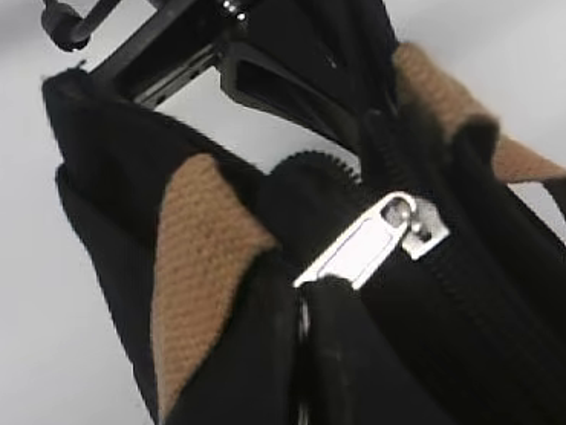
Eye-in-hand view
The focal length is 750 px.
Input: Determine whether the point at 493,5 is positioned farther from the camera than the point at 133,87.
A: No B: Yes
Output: B
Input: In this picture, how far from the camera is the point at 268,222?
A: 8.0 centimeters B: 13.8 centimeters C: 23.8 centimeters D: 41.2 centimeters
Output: B
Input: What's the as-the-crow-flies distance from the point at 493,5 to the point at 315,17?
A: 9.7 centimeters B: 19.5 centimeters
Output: B
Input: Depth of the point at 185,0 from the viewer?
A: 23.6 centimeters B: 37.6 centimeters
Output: A
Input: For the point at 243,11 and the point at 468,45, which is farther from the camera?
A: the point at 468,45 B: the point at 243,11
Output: A
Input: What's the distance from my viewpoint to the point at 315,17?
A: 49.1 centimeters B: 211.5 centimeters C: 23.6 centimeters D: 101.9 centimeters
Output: C
